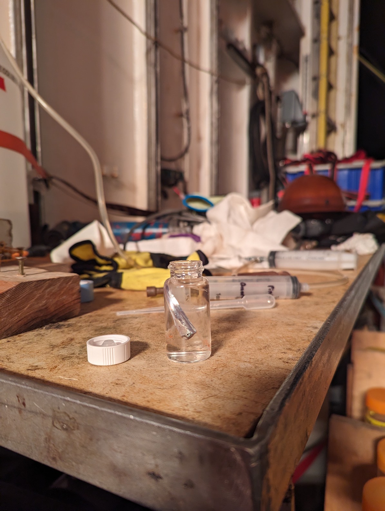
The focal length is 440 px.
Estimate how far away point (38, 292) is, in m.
0.314
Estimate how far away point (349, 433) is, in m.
0.407
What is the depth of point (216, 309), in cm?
35.9
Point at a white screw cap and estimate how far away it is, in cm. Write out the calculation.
Position in the image: (108, 349)
Endpoints: (87, 352), (129, 347)
Size in the image = √((129 - 87)² + (352 - 347)²) = 42 px
Actual size ≈ 2.5 cm
Distance = focal length × actual size / size in the image = 440 × 2.5 / 42 = 26.2 cm
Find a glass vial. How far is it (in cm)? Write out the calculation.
Position in the image: (193, 309)
Endpoints: (187, 260), (189, 362)
Size in the image = √((189 - 187)² + (362 - 260)²) = 102 px
Actual size ≈ 6.2 cm
Distance = focal length × actual size / size in the image = 440 × 6.2 / 102 = 26.7 cm
